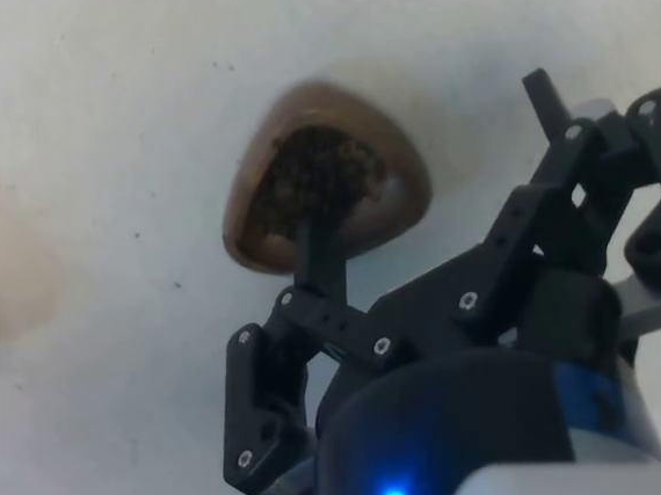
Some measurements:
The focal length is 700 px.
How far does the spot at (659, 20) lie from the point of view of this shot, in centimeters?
around 26.2 centimeters

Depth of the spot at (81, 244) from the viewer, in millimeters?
around 336 millimeters

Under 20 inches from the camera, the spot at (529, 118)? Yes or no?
yes

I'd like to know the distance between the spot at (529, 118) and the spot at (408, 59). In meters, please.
around 0.057 meters

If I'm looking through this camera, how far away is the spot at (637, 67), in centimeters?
around 27.4 centimeters

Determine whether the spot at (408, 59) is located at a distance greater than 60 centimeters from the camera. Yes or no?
no

